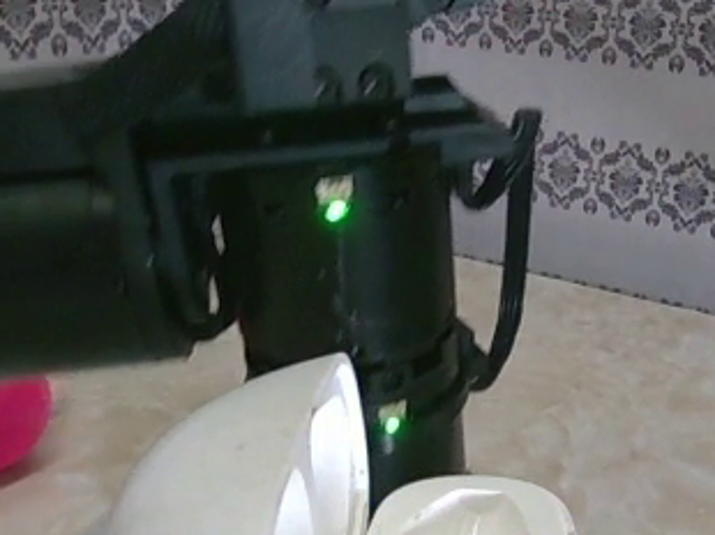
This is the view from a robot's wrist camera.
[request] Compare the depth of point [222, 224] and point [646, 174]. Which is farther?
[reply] Point [646, 174]
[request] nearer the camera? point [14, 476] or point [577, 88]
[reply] Point [14, 476]
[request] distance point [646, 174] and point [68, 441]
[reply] 53.0 cm
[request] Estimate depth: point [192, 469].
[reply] 7.0 cm
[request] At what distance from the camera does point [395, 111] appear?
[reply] 19.7 cm
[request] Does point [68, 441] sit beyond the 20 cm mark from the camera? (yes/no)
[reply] Yes
